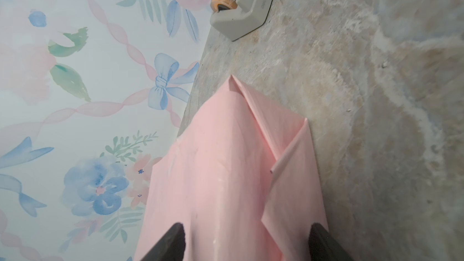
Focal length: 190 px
(1) Going 12 cm along the direction the fingers point: short of the small beige tape dispenser still? Return JSON.
Solution: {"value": true}
(2) Give the horizontal offset in the image from the fingertips to the small beige tape dispenser. (Unit: centimeters) Return JSON. Positive means right.
Solution: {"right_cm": -0.8}
